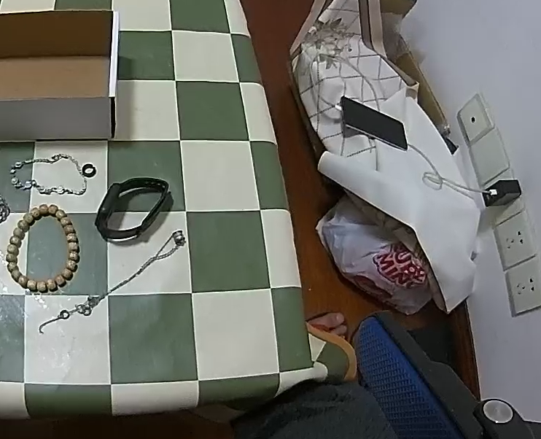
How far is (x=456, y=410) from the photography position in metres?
0.078

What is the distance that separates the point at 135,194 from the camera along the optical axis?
16.14 inches

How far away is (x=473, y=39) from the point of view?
820mm

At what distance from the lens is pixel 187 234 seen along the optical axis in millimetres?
411

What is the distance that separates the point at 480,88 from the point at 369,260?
419mm

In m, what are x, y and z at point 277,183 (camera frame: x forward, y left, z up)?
(0.461, -0.007, 0.037)

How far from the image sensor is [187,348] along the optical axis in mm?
374

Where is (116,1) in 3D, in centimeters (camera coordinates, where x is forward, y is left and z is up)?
(49.3, 18.4, 27.5)

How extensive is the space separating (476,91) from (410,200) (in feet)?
1.032

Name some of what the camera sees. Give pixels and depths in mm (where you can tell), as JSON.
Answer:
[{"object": "thin silver bracelet", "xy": [47, 176]}, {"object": "green-and-white checkered table", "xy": [209, 200], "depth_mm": 431}, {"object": "empty white cardboard box", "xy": [33, 79], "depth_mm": 419}, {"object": "phone", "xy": [373, 121], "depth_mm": 848}, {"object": "wooden bead bracelet", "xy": [41, 238]}, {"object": "thin chain", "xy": [117, 285]}]

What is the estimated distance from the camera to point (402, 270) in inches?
30.61

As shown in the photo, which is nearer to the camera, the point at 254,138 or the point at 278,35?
the point at 254,138

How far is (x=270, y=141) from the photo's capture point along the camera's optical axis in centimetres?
47.7

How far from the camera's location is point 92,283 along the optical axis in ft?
1.208

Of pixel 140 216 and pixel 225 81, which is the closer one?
pixel 140 216

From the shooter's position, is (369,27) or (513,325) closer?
(513,325)

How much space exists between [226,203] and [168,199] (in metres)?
0.056

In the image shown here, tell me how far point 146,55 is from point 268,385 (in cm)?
37.4
